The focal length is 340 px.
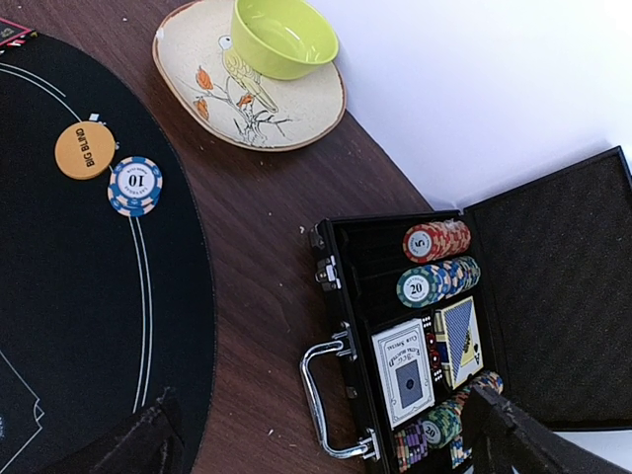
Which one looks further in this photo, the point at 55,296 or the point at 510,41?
the point at 510,41

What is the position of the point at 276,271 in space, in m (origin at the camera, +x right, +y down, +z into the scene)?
(-0.036, 0.030, 0.271)

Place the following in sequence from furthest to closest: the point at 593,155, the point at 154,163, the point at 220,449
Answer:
the point at 593,155 → the point at 154,163 → the point at 220,449

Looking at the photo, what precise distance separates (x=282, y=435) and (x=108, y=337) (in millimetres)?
151

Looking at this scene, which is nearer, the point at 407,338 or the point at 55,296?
the point at 55,296

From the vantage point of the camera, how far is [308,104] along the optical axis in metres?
0.323

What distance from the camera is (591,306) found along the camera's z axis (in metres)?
0.270

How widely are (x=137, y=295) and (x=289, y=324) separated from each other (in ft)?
0.397

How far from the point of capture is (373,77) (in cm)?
34.0

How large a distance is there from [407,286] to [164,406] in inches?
10.71

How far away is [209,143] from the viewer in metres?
0.269

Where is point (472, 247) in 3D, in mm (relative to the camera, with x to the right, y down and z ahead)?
(179, 15, 370)

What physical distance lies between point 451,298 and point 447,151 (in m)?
0.165

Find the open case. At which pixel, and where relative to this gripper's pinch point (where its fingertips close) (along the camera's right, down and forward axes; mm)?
(553, 296), offset (255, 14, 213)

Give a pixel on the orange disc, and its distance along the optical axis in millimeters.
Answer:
(84, 149), 201 millimeters

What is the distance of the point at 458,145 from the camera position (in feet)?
1.132

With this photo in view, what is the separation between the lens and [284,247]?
0.281 meters

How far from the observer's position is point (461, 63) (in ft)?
0.922

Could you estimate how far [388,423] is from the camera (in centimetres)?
24.0
